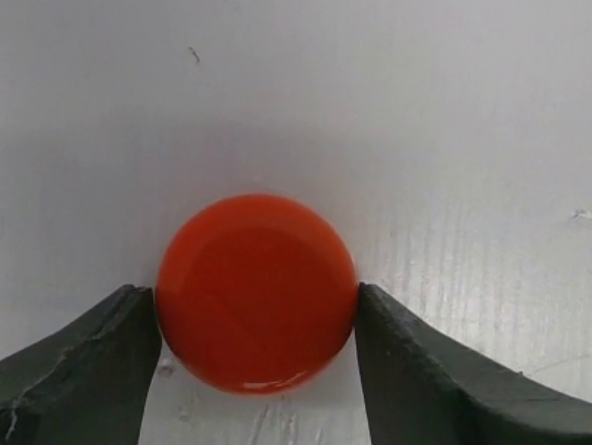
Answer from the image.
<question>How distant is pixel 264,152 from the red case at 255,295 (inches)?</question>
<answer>That's roughly 1.5 inches.</answer>
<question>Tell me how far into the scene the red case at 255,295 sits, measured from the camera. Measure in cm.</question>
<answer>Approximately 13.2 centimeters.</answer>
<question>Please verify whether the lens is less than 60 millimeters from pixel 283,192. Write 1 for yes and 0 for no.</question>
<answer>0</answer>
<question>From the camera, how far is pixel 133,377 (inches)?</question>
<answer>I'd say 5.0 inches.</answer>
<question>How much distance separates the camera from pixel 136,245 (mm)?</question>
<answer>That's 148 millimeters.</answer>
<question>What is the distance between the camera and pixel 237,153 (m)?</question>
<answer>The depth is 0.149 meters.</answer>
